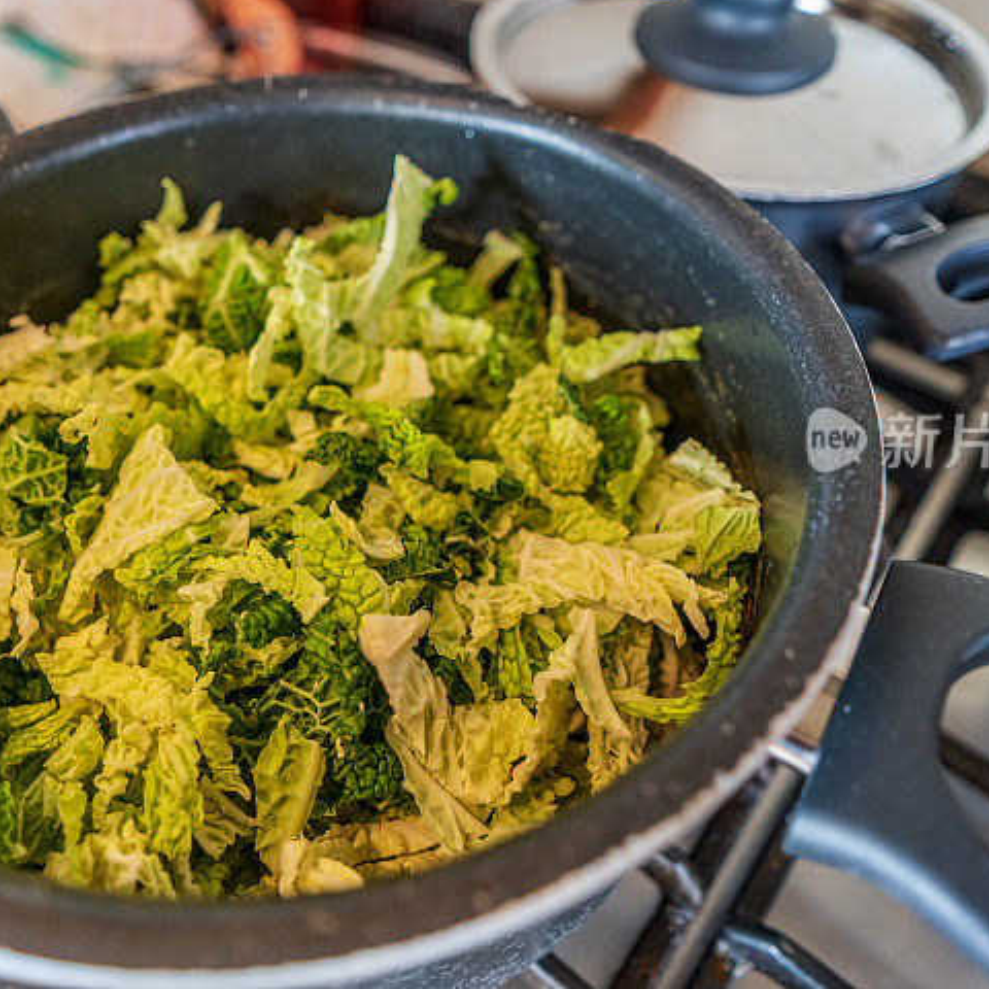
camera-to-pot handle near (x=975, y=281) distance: 38 centimeters
